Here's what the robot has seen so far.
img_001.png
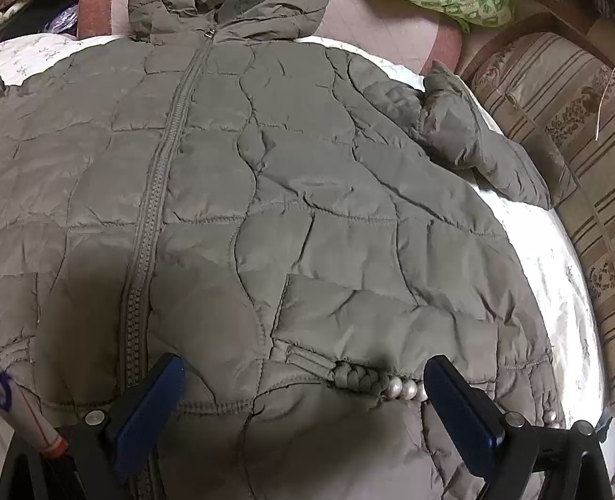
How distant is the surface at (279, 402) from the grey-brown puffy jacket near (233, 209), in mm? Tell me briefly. Roughly 107 mm.
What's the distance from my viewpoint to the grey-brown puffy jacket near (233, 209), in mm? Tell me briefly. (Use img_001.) Estimated at 164 mm.
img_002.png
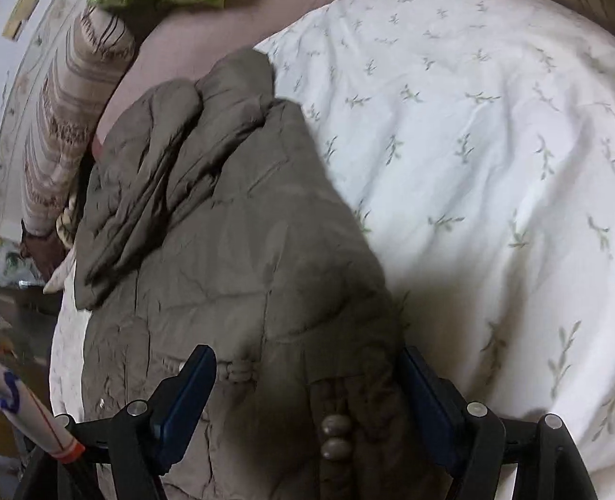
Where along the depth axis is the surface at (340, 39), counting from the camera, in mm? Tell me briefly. 276 mm or so.
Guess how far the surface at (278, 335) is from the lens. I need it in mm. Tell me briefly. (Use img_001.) Roughly 129 mm from the viewpoint.
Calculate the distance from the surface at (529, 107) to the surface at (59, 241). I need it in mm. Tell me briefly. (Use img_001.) About 713 mm, straight-line.
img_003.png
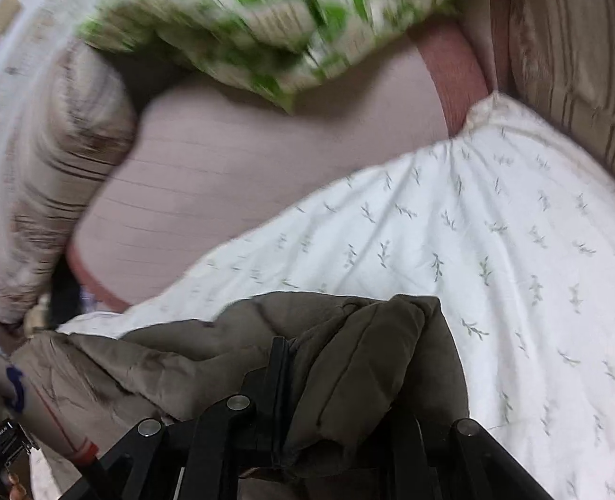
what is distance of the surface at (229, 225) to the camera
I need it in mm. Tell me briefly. Maybe 401 mm.
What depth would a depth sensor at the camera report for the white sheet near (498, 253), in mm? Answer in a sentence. The white sheet near (498, 253) sits about 216 mm away.
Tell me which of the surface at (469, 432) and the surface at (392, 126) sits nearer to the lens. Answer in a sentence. The surface at (469, 432) is closer to the camera.
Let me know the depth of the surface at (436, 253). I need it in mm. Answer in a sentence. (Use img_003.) It's 247 mm away.
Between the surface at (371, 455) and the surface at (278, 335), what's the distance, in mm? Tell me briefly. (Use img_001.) About 73 mm, straight-line.
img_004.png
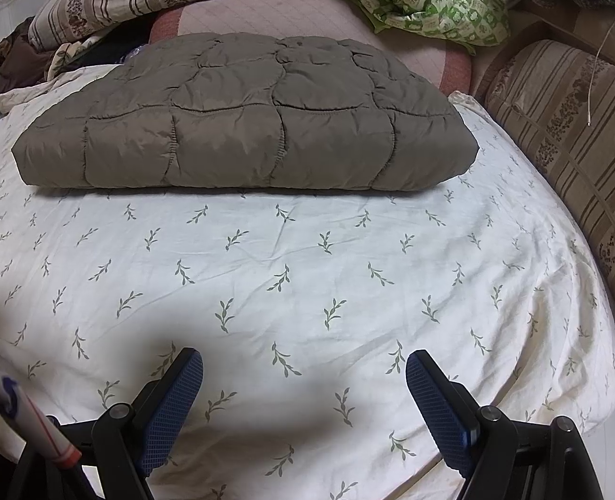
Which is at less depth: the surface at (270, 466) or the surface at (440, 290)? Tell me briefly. The surface at (270, 466), it seems.
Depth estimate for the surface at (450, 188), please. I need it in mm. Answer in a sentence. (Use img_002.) That's 135 mm.
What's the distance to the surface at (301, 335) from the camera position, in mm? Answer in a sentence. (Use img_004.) It's 196 mm away.
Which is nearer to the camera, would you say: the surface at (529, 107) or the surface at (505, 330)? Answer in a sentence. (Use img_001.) The surface at (505, 330) is closer.
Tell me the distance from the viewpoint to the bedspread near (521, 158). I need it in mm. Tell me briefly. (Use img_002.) Close to 111 mm.
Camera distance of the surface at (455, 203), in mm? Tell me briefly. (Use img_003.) Roughly 264 mm.
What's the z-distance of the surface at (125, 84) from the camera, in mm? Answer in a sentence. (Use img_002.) That's 502 mm.
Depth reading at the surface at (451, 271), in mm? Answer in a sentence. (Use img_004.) It's 245 mm away.
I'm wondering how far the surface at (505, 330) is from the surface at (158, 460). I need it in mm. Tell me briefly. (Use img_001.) 210 mm
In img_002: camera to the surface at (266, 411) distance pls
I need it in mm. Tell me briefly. Approximately 109 mm.
